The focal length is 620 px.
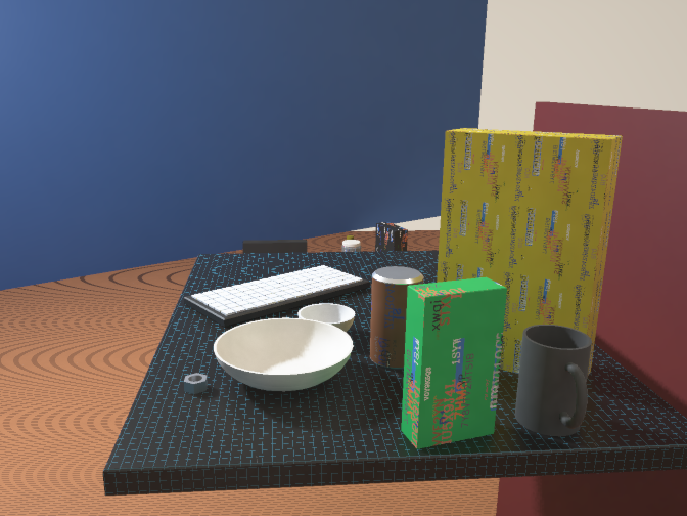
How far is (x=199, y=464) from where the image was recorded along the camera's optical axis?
1.947 feet

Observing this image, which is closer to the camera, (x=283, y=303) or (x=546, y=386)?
(x=546, y=386)

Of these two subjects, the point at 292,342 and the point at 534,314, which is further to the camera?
the point at 292,342

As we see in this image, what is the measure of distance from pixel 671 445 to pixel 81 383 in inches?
97.58

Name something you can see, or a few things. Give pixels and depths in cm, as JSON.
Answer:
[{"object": "can", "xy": [390, 314], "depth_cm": 77.7}, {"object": "keyboard", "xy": [274, 295], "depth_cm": 102.0}, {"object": "nut", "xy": [195, 383], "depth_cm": 72.4}, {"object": "box", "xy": [452, 360], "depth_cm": 61.1}]

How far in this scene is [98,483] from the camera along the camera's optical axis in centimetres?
196.4

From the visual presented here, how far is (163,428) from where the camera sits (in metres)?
0.653

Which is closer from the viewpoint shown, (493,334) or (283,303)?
(493,334)

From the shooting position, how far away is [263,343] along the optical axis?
829mm

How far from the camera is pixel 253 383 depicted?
2.295 ft

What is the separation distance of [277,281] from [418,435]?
529 millimetres

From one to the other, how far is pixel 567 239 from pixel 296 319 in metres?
0.363

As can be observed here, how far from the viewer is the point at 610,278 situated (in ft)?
3.412

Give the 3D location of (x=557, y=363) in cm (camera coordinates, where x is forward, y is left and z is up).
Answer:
(63.3, -21.8, -10.8)

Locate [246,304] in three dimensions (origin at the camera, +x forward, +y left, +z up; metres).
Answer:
(0.975, 0.154, -0.074)

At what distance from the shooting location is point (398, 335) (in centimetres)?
78.2

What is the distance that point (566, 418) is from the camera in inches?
25.07

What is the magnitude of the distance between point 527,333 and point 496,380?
0.242 ft
